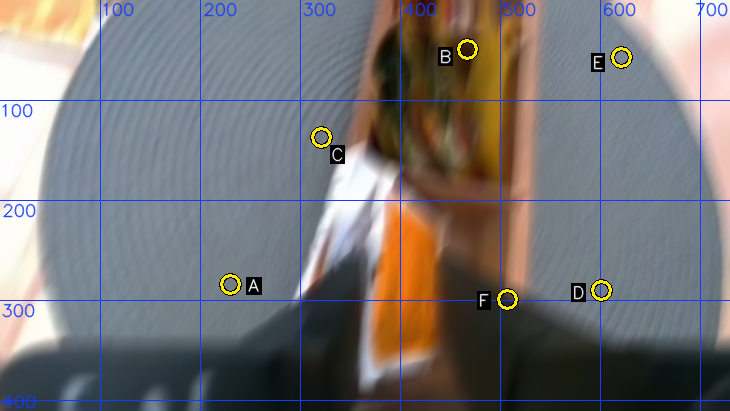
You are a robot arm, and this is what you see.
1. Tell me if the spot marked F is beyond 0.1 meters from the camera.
no
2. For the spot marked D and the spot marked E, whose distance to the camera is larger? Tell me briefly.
Looks like the spot marked E.
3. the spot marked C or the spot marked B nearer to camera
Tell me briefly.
The spot marked B is closer.
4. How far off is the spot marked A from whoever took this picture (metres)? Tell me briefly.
Estimated at 0.175 meters.
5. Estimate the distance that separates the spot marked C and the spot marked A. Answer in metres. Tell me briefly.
That's roughly 0.089 meters.
